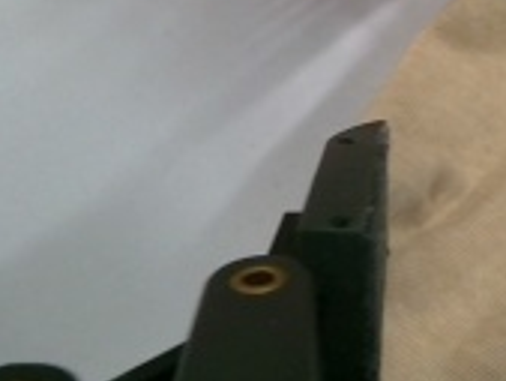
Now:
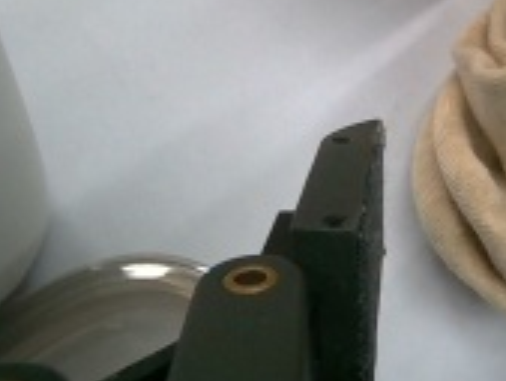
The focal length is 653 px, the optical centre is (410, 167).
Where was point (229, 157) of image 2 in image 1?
[65, 270]
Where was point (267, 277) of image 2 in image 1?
on the gripper
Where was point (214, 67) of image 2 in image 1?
[46, 156]
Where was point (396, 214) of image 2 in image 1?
hidden
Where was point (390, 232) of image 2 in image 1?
hidden
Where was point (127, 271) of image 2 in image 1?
out of view
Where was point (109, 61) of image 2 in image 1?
out of view
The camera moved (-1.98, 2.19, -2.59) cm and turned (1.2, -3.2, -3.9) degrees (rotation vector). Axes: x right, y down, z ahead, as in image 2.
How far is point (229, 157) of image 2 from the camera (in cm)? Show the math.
In image 1: (65, 270)
Lens distortion: small
With the camera's turn undone = (65, 270) rotated by (-1.2, 3.2, 3.9) degrees = (103, 259)
Parallax in x = 103 - 229 = -126 px
Pixels from centre = 103 - 410 = -307 px
Depth = (focal length · move right - pixels from centre · move ahead) / parallax = (653 · (-1.98) - (-307) · (-2.59)) / (-126) = (-1292.94 - 795.13) / (-126) = -2088.07 / (-126) = 16.6 cm
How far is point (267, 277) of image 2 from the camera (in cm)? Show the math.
In image 1: it moves with the camera, so can't triangulate
Depth by eye ≈ 6.4 cm
